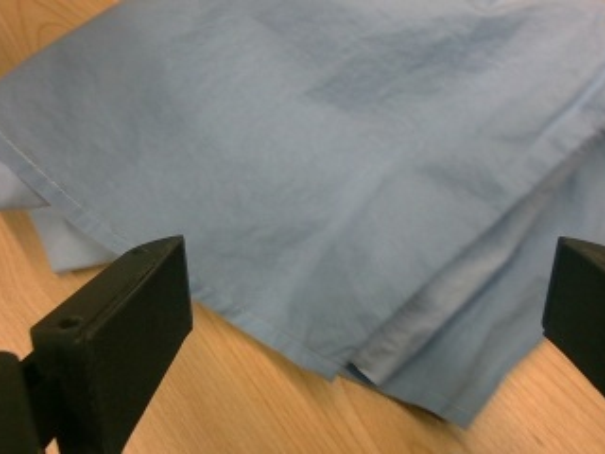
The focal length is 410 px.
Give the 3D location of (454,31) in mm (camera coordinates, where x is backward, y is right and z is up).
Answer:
(-169, 64, 83)

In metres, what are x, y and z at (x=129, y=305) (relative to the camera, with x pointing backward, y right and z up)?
(-0.071, -0.029, -0.013)

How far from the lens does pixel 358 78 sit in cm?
18.4

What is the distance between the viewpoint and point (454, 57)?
6.69 inches

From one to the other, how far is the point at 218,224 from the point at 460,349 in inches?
4.03

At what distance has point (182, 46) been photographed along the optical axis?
0.18m

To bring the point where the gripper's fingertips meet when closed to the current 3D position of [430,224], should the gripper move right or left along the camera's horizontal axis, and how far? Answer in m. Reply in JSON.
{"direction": "right", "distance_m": 0.030}

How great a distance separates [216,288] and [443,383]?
0.09 meters

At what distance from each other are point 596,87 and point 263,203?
0.13 metres

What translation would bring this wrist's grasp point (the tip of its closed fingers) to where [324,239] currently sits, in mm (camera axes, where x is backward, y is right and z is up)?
(-52, -8, 2)

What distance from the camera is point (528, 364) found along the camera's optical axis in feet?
0.48

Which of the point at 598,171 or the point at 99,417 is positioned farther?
the point at 598,171

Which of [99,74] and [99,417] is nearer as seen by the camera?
[99,417]

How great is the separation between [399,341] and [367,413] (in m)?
0.03

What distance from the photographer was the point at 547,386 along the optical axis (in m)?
0.14

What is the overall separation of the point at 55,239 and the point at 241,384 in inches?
3.89

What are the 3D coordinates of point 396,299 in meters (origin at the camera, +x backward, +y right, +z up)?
(-0.136, 0.032, -0.024)

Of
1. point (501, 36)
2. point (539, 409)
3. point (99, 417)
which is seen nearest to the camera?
point (99, 417)

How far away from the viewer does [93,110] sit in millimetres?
170

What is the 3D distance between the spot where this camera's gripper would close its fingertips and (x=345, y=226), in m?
0.05

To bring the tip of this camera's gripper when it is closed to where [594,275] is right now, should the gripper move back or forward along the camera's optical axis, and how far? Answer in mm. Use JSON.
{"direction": "back", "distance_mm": 38}

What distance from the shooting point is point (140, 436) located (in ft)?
0.49

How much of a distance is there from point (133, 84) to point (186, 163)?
41mm

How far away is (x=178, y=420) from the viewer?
0.489ft

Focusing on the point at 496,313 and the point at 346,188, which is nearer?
the point at 496,313

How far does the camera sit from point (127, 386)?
70 mm

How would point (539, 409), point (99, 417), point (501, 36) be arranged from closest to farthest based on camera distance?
point (99, 417) → point (539, 409) → point (501, 36)
